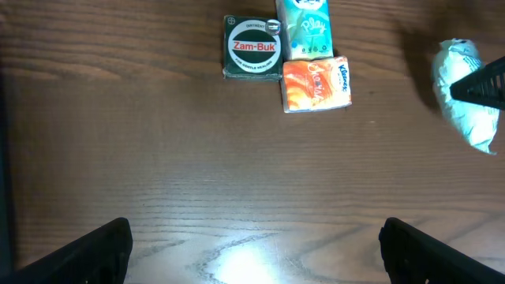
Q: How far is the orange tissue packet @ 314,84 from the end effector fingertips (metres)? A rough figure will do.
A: Close to 0.21 metres.
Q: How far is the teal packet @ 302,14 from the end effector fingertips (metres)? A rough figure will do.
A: Close to 0.25 metres.
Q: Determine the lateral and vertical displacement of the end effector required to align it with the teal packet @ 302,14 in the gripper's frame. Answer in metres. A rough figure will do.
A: It's 0.05 metres to the right and 0.08 metres up.
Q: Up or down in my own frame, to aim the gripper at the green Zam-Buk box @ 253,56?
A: The gripper should go up.
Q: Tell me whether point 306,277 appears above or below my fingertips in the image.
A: Point 306,277 appears below the fingertips in the image.
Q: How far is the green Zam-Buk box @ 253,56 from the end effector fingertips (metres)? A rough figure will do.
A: Close to 0.21 metres.
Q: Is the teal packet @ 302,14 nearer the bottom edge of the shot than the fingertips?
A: No.
